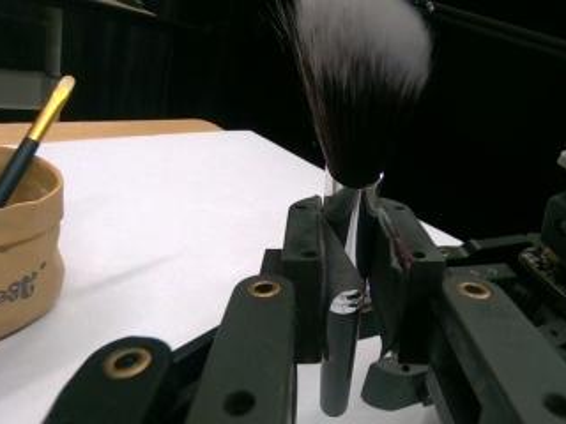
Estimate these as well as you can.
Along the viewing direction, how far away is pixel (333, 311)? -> The range from the camera to pixel (333, 311) is 8.4 cm.
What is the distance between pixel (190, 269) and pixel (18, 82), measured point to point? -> Straight-line distance, pixel (190, 269) to pixel (18, 82): 161.5 cm.
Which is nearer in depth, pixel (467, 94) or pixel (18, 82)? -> Looking at pixel (467, 94) and pixel (18, 82), what sits nearer the lens is pixel (467, 94).
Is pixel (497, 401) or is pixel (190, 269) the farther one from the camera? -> Of the two, pixel (497, 401) and pixel (190, 269), the farther is pixel (190, 269).
